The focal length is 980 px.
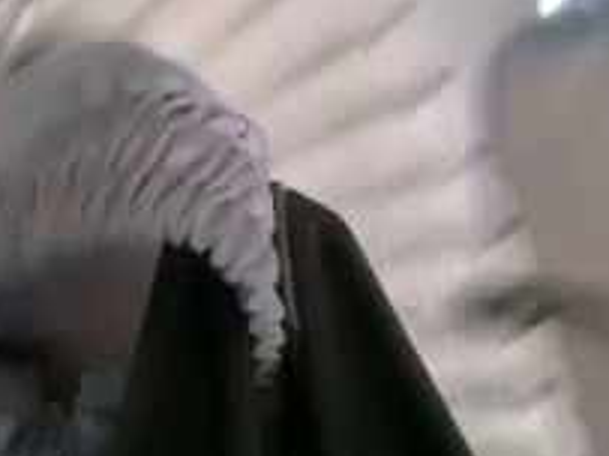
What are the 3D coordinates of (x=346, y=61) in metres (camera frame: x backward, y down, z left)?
(-0.449, -0.076, -0.017)

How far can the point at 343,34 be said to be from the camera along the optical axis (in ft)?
1.449

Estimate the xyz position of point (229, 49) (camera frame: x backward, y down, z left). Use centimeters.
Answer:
(-47.5, -8.7, 3.8)

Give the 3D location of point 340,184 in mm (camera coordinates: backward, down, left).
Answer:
(-496, -22, -16)

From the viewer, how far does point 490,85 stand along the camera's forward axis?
1.284 m

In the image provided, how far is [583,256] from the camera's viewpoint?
45.59 inches

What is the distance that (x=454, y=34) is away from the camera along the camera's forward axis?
125.1 centimetres

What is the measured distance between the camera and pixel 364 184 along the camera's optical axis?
0.486 m

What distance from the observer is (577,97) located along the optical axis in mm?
1223

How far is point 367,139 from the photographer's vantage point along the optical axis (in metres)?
0.469

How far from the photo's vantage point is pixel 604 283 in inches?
44.68

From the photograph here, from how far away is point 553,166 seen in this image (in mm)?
1210
